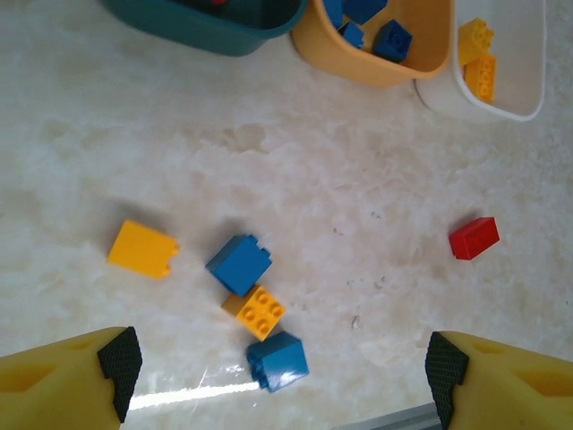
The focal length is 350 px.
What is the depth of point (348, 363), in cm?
35.8
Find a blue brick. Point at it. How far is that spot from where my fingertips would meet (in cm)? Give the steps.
Where the fingertips would meet: at (283, 346), depth ≈ 9.4 cm
Blue brick: at (240, 264), depth ≈ 27.8 cm
Forward = object depth - fingertip depth = 27.8 - 9.4 = 18.4 cm
Right of the fingertips ≈ -3.2 cm
Down from the fingertips ≈ 0.3 cm
Distance = sqrt(forward^2 + right^2 + down^2) = sqrt(18.4^2 + (-3.2)^2 + 0.3^2) = 18.7 cm
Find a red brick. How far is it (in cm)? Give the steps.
Pixel: (474, 237)
Edge pixels: (467, 224), (482, 252)
Size in pixels = sqrt((482 - 467)^2 + (252 - 224)^2) = 32 px
Real size ≈ 3.8 cm
Distance = focal length * real size / size in pixels = 350 * 3.8 / 32 = 41.6 cm
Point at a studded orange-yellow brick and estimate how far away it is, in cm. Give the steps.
Pixel: (259, 312)
Edge pixels: (243, 297), (275, 326)
Size in pixels = sqrt((275 - 243)^2 + (326 - 297)^2) = 43 px
Real size ≈ 3.5 cm
Distance = focal length * real size / size in pixels = 350 * 3.5 / 43 = 28.5 cm
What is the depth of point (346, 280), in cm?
36.0
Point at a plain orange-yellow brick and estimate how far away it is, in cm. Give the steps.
Pixel: (143, 249)
Edge pixels: (114, 239), (169, 261)
Size in pixels = sqrt((169 - 114)^2 + (261 - 239)^2) = 59 px
Real size ≈ 4.0 cm
Distance = focal length * real size / size in pixels = 350 * 4.0 / 59 = 23.7 cm
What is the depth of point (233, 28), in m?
0.245
